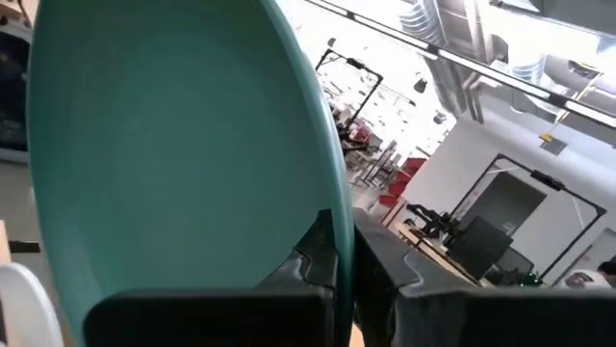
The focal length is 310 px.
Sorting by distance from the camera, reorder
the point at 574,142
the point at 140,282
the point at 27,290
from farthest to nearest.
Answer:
1. the point at 574,142
2. the point at 27,290
3. the point at 140,282

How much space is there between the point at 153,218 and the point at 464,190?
13.586ft

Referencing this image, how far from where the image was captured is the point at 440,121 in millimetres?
4055

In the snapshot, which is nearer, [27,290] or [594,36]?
[27,290]

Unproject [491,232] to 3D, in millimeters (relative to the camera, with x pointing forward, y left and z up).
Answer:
(2826, -1706, -560)

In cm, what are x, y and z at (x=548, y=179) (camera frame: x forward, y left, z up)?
(352.6, -278.8, -9.3)

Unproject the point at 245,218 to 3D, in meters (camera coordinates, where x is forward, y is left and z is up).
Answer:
(0.136, 0.026, -0.020)

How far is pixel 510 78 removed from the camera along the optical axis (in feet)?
10.659

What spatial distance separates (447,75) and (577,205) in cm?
210.8

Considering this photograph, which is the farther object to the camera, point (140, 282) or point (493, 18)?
point (493, 18)

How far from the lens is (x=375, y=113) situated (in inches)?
165.69

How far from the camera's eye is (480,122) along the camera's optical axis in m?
3.909

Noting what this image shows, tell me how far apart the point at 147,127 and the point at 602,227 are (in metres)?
4.509

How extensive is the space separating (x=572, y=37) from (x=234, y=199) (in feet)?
10.553

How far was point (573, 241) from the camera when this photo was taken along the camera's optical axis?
10.801ft

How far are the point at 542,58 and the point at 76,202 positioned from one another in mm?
3586

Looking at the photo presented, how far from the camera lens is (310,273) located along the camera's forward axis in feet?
0.203

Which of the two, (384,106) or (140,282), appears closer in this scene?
(140,282)

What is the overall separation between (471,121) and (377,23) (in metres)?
1.746

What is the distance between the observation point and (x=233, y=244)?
0.142m

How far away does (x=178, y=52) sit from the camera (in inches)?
5.33

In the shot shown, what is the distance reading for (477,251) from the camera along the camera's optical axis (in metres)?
2.793

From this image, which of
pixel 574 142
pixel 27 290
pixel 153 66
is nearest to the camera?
pixel 153 66
